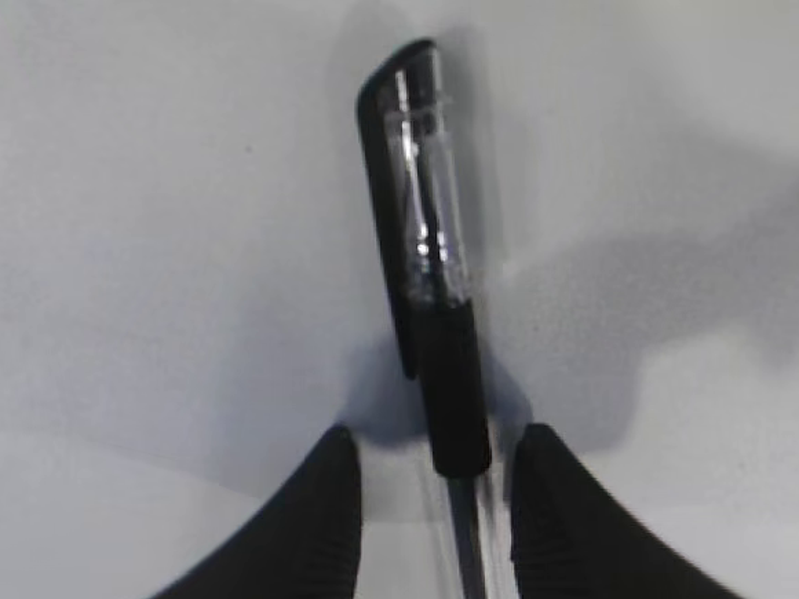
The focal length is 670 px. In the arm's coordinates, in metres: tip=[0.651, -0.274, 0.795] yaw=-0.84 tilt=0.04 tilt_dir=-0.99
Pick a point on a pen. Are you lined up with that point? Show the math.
Pen: pixel (440, 318)
Going straight down, the gripper lands at: (432, 446)
Offset right in the picture: about 0.000 m
Offset up in the picture: about 0.028 m
Picture right, in the arm's axes = (cos(yaw), sin(yaw)) = (cos(-0.84), sin(-0.84)) = (0.667, -0.745)
Picture up, in the arm's axes = (-sin(yaw), cos(yaw)) = (0.745, 0.667)
Move = offset right * picture right + offset up * picture up = 0.000 * (0.667, -0.745) + 0.028 * (0.745, 0.667) = (0.021, 0.019) m
Target = tip + move = (0.651, -0.274) + (0.021, 0.019) = (0.672, -0.255) m
Distance to move = sqrt(0.021^2 + 0.019^2) = 0.028 m
Lined up (within 0.02 m)? 0.028 >= 0.02, so no
